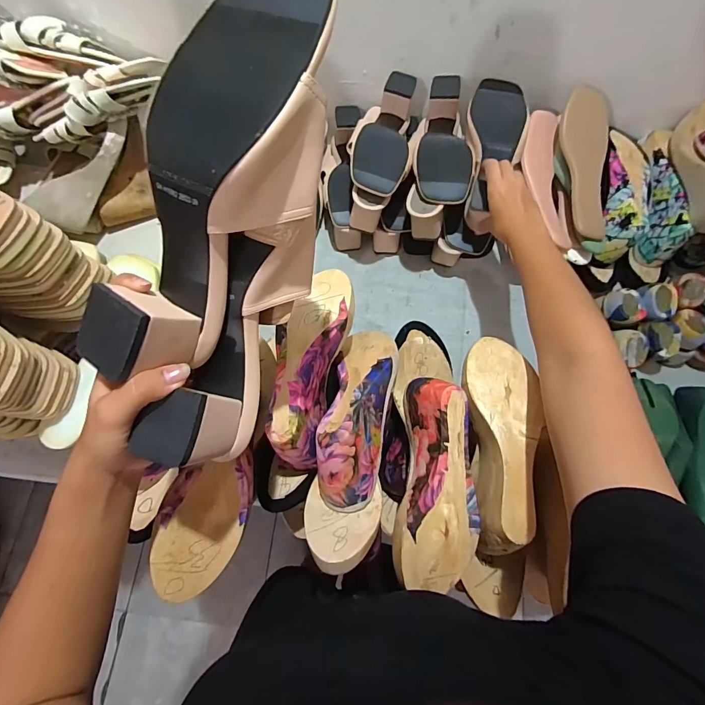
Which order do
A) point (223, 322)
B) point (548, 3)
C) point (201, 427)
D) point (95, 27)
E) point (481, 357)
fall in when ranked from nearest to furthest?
point (201, 427)
point (223, 322)
point (481, 357)
point (548, 3)
point (95, 27)

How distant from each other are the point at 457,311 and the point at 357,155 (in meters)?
0.307

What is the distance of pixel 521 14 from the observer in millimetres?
537

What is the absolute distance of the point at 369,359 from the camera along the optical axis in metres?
0.458

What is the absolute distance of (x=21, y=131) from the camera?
2.103ft

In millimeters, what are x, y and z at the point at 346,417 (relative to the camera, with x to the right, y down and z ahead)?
(-6, 64, 387)

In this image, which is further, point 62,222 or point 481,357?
point 62,222

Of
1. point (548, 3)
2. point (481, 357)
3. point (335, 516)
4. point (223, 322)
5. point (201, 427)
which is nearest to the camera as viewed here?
point (201, 427)

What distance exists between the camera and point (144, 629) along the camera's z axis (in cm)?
120.9

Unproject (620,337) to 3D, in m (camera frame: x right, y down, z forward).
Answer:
(0.419, -0.024, 0.607)

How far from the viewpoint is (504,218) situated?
1.630 ft

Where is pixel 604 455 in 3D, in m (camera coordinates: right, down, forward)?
(0.177, 0.072, 0.275)

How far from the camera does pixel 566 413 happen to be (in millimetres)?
307

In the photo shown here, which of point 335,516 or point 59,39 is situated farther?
point 59,39

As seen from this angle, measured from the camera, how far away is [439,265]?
2.298ft

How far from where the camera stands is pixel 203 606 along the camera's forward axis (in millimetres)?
1217

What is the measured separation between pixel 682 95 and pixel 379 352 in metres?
0.740

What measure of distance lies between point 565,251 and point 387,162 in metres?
0.315

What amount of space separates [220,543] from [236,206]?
308 millimetres

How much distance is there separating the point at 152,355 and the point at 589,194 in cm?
67.8

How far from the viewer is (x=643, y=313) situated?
24.43 inches

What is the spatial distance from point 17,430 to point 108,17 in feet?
2.133

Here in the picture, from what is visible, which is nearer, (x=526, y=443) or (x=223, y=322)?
(x=223, y=322)
